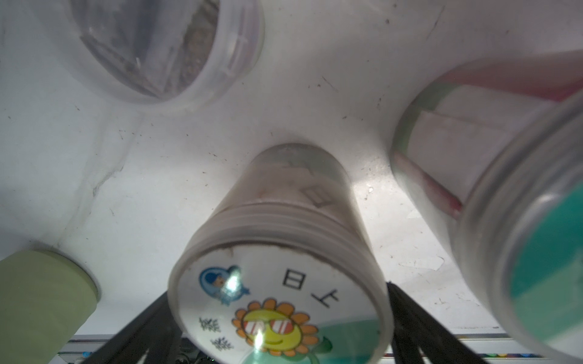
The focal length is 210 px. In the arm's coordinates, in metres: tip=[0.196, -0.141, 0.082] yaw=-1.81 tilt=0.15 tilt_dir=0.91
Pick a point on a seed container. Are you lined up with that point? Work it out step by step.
Seed container: at (277, 298)
Spot straight below the gripper: (299, 212)
Error right in the image ≈ 0.000 m
Error up in the image ≈ 0.023 m (as if seen from straight overhead; perspective puts the point's pixel below the landing spot)
Image right, in the arm's axes = (cos(yaw), sin(yaw)) = (cos(-1.81), sin(-1.81)) = (-0.237, -0.972)
Image up, in the arm's axes = (-sin(yaw), cos(yaw)) = (0.972, -0.237)
Move = error right × image right + error up × image up = 0.000 × (-0.237, -0.972) + 0.023 × (0.972, -0.237) = (0.022, -0.005) m
New position = tip + move = (0.196, -0.141) + (0.022, -0.005) = (0.218, -0.146) m
Distance to move = √(0.022² + (-0.005)²) = 0.023 m
Lined up (within 0.02 m)? 0.023 ≥ 0.02, so no
